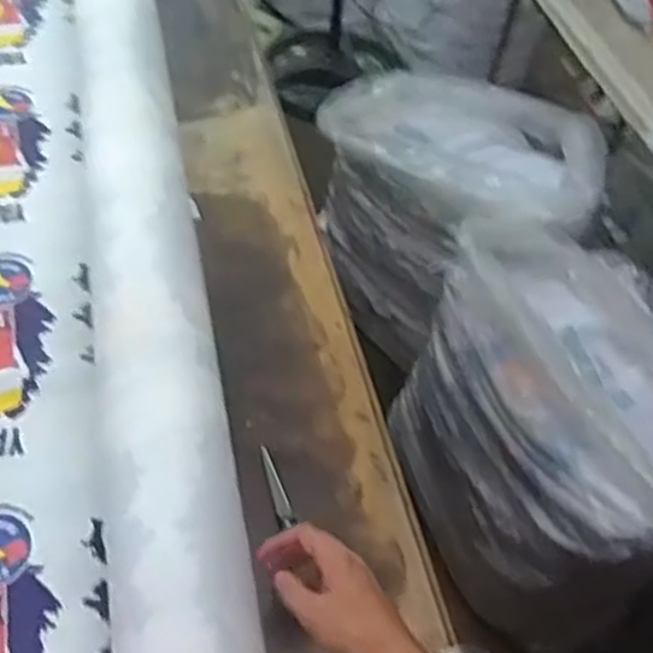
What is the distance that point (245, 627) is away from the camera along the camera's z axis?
0.673 m

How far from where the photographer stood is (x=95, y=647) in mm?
745

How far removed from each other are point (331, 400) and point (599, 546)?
546 millimetres

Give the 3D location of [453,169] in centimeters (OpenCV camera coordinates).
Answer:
(24.9, -31.1, 164.8)

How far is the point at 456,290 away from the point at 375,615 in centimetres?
92.6

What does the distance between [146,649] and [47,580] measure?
21.2 centimetres

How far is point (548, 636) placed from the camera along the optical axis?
1607 millimetres

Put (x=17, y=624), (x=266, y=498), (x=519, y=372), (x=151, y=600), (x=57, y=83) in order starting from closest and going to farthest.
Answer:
(x=151, y=600)
(x=17, y=624)
(x=266, y=498)
(x=57, y=83)
(x=519, y=372)

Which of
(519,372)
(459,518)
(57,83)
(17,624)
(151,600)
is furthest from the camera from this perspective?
(459,518)

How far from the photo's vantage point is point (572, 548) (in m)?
1.279

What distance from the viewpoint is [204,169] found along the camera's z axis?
122.1 cm

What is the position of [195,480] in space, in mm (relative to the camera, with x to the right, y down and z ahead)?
(-115, 135, 719)

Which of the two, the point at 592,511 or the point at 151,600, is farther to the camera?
the point at 592,511

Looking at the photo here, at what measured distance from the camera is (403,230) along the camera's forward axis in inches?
70.81

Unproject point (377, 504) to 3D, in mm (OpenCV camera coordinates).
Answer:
(53, 188, 884)

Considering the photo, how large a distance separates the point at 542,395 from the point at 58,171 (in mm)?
820

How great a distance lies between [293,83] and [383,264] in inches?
39.17

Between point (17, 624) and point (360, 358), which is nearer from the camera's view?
point (17, 624)

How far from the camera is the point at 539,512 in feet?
4.397

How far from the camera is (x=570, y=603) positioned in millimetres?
1618

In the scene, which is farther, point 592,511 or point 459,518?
point 459,518

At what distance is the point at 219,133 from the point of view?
4.090 ft

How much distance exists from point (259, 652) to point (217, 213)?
669mm
